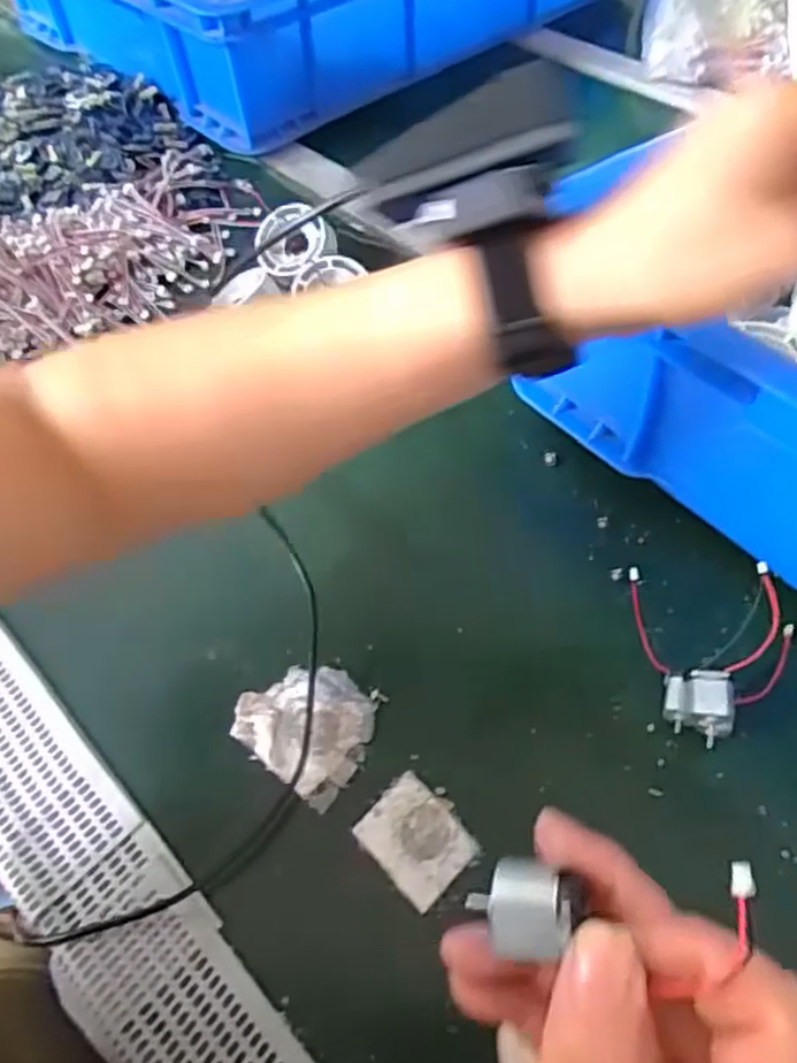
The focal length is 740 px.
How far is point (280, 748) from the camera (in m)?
0.357
